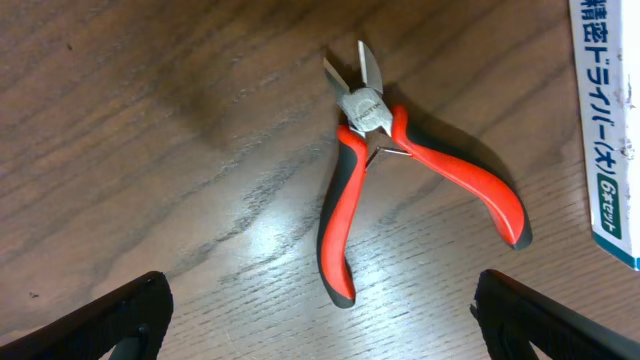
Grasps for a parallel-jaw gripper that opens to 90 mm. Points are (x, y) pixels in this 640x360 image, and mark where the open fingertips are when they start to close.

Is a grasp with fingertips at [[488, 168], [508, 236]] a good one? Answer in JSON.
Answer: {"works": false, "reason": "finger_hits_object"}

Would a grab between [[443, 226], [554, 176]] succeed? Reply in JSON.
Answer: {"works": true}

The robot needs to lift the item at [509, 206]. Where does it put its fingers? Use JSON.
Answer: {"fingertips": [[417, 193], [491, 130]]}

